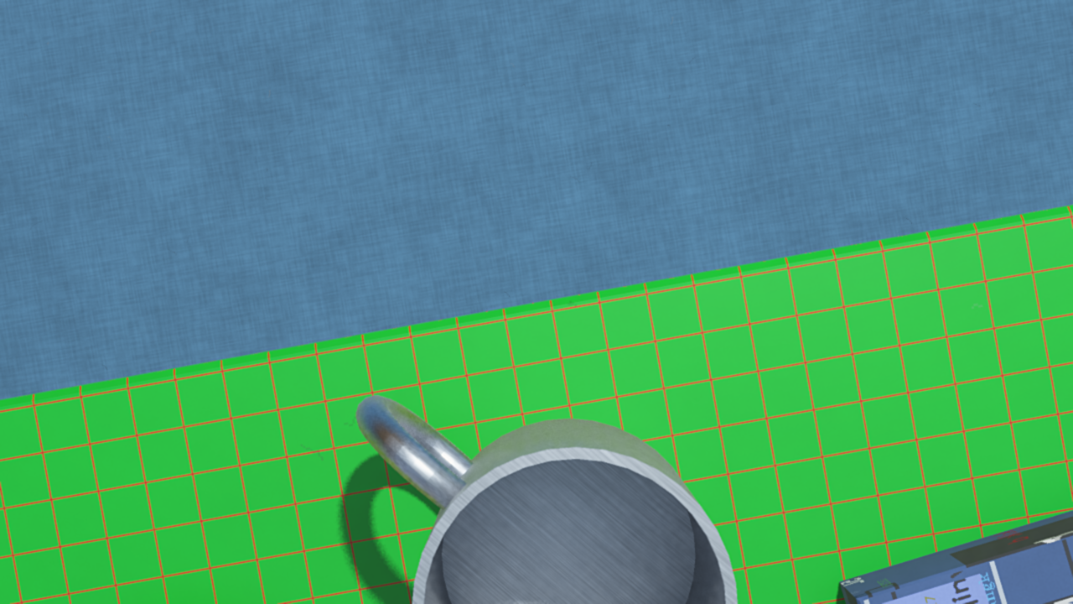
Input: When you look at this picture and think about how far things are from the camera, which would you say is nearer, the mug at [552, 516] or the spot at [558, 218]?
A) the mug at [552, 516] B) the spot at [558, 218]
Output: A) the mug at [552, 516]
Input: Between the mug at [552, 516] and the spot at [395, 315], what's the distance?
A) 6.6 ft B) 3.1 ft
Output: B) 3.1 ft
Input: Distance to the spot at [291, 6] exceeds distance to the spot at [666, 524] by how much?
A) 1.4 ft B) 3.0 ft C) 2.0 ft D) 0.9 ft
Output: B) 3.0 ft
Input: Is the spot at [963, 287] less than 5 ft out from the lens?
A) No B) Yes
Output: B) Yes
